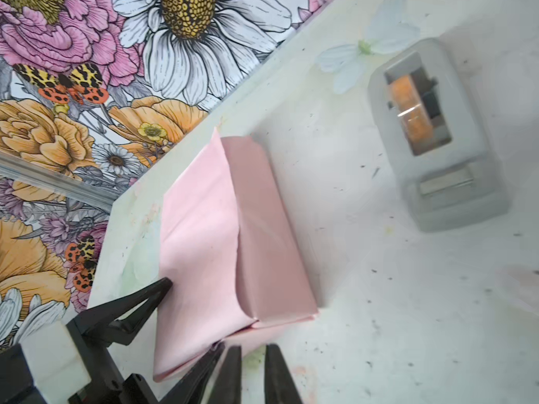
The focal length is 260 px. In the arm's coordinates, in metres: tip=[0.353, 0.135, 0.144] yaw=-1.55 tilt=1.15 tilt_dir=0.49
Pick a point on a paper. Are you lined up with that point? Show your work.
Paper: at (200, 245)
Spot straight below the gripper: (389, 357)
Offset right in the image ≈ -0.122 m
Offset up in the image ≈ 0.088 m
Image right, in the arm's axes = (cos(yaw), sin(yaw)) = (cos(-1.55), sin(-1.55)) = (0.021, -1.000)
Image up, in the arm's axes = (-sin(yaw), cos(yaw)) = (1.000, 0.021)
Move = offset right × image right + offset up × image up = -0.122 × (0.021, -1.000) + 0.088 × (1.000, 0.021) = (0.085, 0.124) m
Goal = tip + move = (0.353, 0.135) + (0.085, 0.124) = (0.438, 0.259) m
Distance to move = √(0.085² + 0.124²) = 0.150 m
Lined up (within 0.02 m)? 0.150 ≥ 0.02, so no
